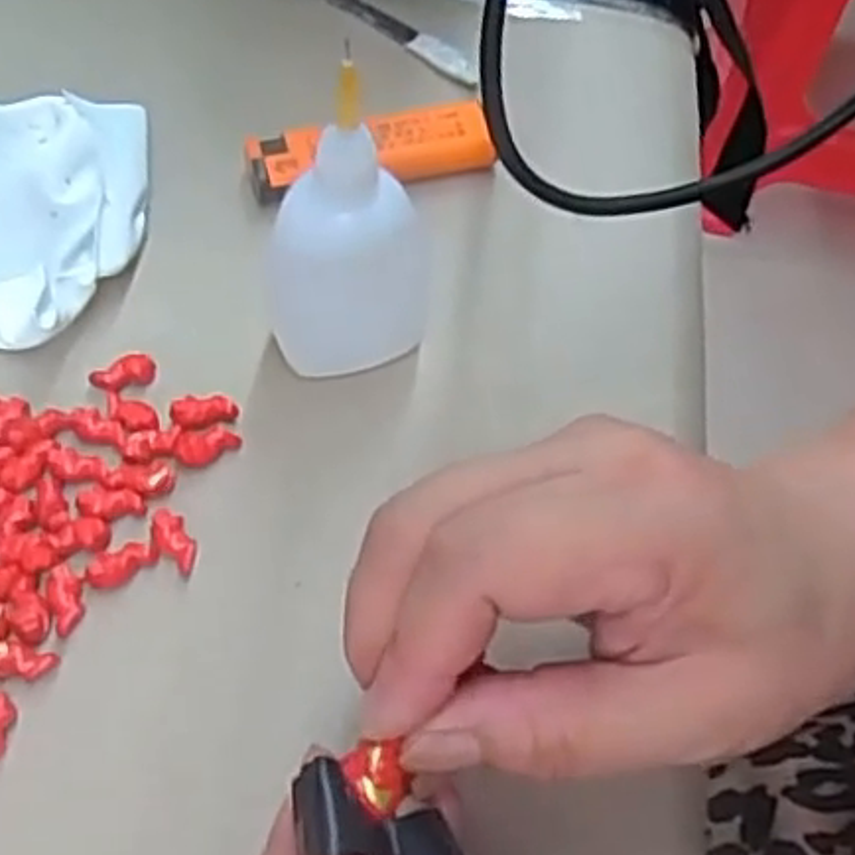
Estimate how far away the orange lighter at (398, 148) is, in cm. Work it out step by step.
Opposite edges: (248, 174), (488, 133)
Real size ~ 8.0 cm
Size in pixels = sqrt((488 - 248)**2 + (174 - 133)**2) = 243 px
Focal length ~ 1180 px
Distance = focal length * real size / size in pixels = 1180 * 8.0 / 243 = 38.8 cm
